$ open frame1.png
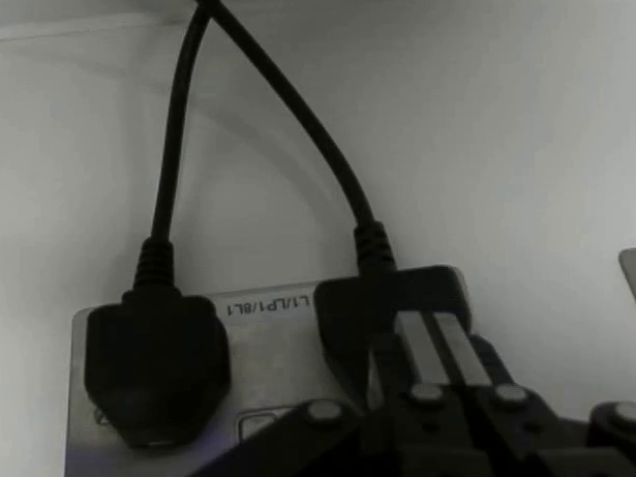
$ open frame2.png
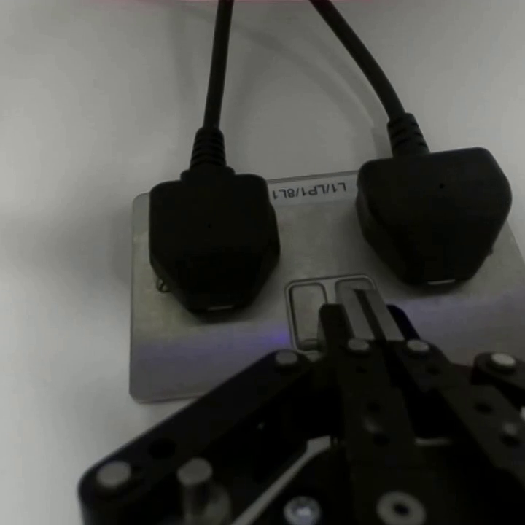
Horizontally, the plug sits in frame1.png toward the left.
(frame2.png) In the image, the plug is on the right.
